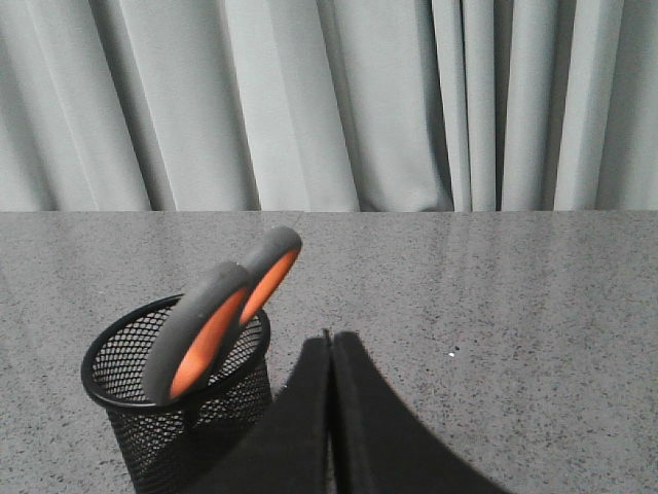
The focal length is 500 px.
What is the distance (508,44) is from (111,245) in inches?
19.37

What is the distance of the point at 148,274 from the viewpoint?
51.4cm

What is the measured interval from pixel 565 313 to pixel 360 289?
16.7 cm

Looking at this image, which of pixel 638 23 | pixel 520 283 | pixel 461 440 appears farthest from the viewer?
pixel 638 23

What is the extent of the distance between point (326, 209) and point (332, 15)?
0.722 feet

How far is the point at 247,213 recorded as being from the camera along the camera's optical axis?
63.5cm

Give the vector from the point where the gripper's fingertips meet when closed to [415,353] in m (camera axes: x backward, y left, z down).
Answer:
(-0.249, -0.060, 0.053)

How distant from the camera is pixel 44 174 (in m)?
0.717

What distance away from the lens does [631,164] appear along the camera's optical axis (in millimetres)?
576

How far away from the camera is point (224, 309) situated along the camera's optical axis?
0.527 feet

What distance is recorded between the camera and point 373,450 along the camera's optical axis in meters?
0.069

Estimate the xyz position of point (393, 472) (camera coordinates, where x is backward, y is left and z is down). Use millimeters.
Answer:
(-63, -8, 30)

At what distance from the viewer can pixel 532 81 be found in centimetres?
53.8

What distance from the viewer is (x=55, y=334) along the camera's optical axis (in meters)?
0.428

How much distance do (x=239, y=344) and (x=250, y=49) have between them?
0.388 metres

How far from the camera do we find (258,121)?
0.602 metres

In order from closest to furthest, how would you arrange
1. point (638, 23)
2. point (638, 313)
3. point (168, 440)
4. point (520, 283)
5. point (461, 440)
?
point (168, 440) < point (461, 440) < point (638, 313) < point (520, 283) < point (638, 23)

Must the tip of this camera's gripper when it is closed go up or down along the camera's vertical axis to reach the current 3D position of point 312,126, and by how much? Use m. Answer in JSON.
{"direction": "up", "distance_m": 0.158}

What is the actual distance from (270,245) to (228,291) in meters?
0.032

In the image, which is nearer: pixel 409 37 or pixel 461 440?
pixel 461 440

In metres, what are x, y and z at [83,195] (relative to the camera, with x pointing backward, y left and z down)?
(-0.712, 0.350, -0.058)

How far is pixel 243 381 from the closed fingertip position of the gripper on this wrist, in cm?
11.5

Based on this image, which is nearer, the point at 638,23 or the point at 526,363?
the point at 526,363

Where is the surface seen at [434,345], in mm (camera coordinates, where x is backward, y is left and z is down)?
(-373, -75, 80)

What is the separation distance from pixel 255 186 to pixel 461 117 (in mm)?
275

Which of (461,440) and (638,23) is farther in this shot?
(638,23)

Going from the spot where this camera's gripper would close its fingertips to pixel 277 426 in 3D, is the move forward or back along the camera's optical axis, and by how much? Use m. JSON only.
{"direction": "back", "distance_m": 0.041}
